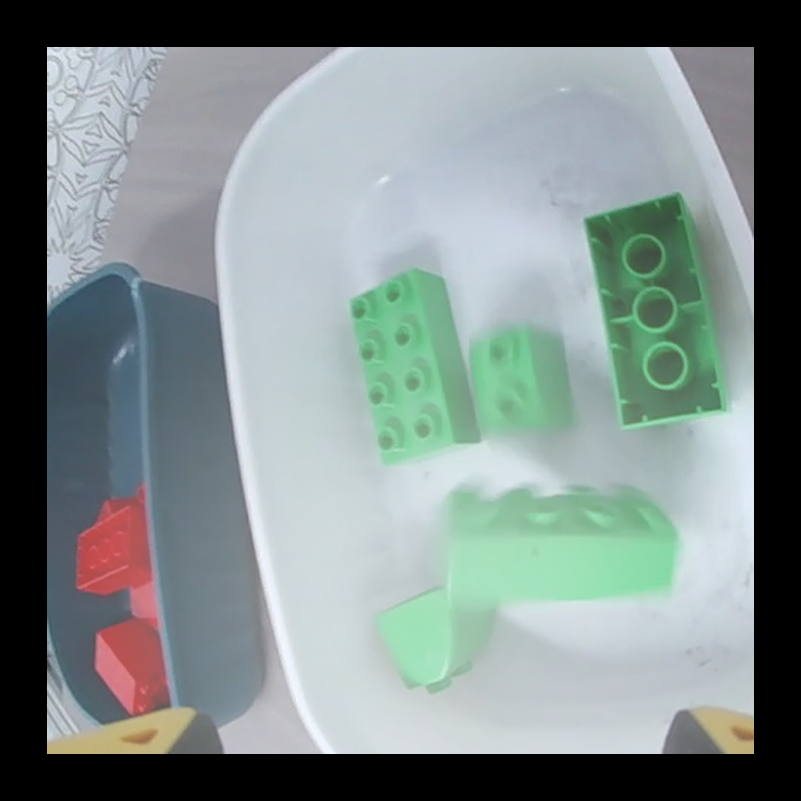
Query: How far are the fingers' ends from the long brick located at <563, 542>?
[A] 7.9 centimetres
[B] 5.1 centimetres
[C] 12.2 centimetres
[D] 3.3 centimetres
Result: [A]
